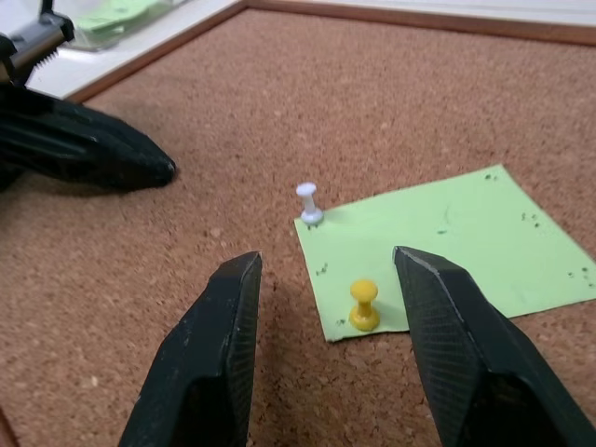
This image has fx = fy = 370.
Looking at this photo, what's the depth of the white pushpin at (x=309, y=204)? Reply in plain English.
The camera sees the white pushpin at (x=309, y=204) at a depth of 12.5 centimeters.
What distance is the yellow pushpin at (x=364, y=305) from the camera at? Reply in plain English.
The z-distance from the camera to the yellow pushpin at (x=364, y=305) is 9.4 centimeters.
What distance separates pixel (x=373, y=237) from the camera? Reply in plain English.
In this image, the depth of pixel (x=373, y=237) is roughly 12.1 centimeters.
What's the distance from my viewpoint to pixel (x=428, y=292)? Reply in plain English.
From the viewpoint of this photo, pixel (x=428, y=292) is 9.0 centimeters away.
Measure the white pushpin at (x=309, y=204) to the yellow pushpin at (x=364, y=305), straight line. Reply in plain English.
The distance separating the white pushpin at (x=309, y=204) and the yellow pushpin at (x=364, y=305) is roughly 4.3 centimeters.
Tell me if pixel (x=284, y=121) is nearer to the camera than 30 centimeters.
yes
